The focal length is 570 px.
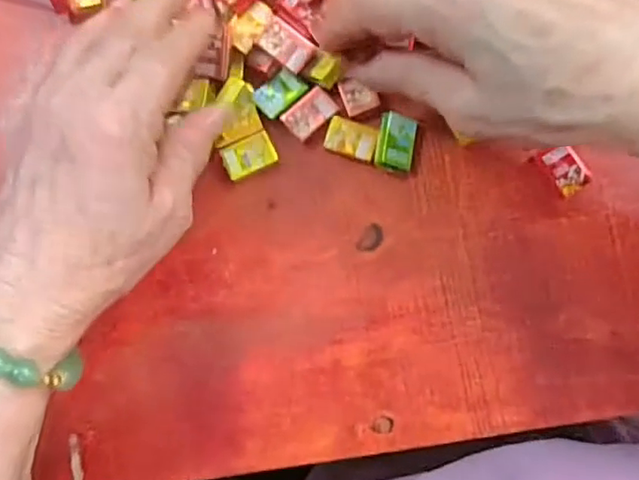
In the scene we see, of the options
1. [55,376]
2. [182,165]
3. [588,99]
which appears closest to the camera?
[588,99]

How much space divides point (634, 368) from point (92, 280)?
24.0 centimetres

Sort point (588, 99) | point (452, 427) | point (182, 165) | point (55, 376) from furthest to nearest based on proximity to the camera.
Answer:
point (452, 427) > point (182, 165) > point (55, 376) > point (588, 99)

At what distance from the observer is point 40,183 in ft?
0.68

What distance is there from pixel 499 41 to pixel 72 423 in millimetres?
253

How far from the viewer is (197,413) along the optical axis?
0.28 m

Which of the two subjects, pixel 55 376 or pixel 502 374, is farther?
pixel 502 374

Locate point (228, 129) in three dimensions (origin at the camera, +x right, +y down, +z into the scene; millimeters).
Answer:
(-44, -54, 279)

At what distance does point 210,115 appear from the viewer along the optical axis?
25.3 centimetres

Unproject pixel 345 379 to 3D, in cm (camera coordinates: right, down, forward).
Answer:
(1.3, 6.6, 27.4)

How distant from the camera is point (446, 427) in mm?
270

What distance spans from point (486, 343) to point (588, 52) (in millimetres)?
142

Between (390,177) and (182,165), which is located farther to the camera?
(390,177)

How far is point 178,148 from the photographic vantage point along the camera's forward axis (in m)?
0.24

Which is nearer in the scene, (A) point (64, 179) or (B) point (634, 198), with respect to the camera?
(A) point (64, 179)

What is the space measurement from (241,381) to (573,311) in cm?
16.2

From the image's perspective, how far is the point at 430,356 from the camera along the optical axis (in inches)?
10.75

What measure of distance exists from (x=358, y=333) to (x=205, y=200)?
10.0 centimetres

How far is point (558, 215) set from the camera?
0.27 m

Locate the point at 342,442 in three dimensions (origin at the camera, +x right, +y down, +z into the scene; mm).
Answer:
(11, 96, 272)

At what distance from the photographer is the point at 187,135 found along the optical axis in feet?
0.79

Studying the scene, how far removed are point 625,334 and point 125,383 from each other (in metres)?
0.24

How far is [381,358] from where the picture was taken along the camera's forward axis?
0.27 m
